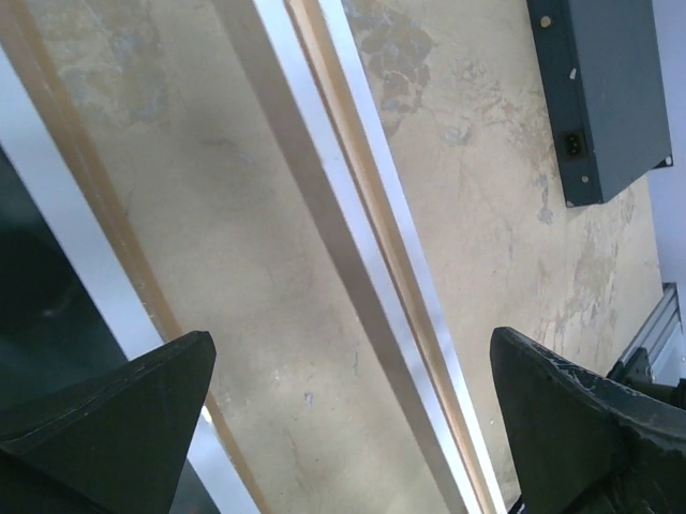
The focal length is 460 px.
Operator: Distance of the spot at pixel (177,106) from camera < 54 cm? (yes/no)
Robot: yes
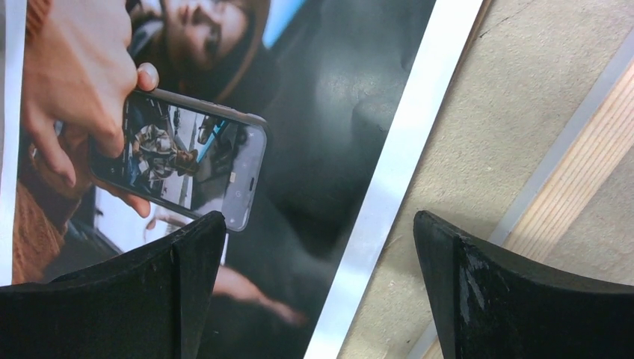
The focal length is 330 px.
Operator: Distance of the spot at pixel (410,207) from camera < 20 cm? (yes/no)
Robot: yes
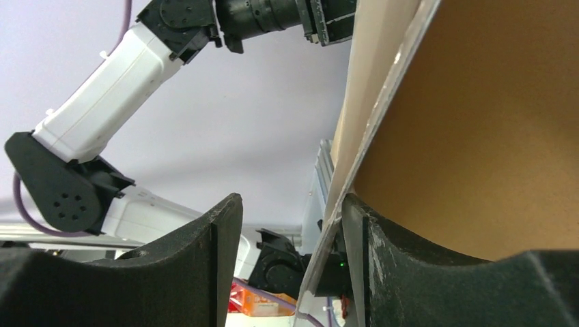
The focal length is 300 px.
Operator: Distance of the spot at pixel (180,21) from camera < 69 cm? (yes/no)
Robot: yes
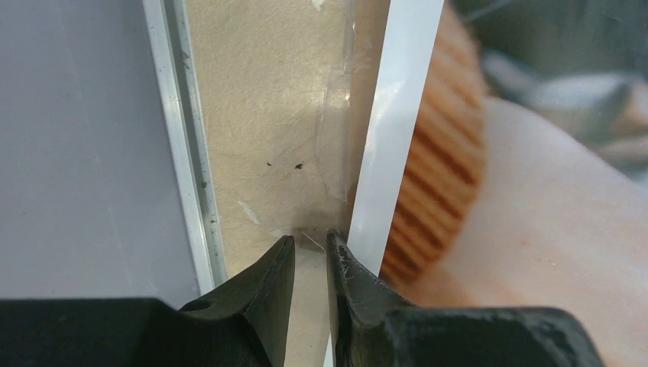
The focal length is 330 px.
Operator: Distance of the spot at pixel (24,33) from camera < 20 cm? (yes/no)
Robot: yes
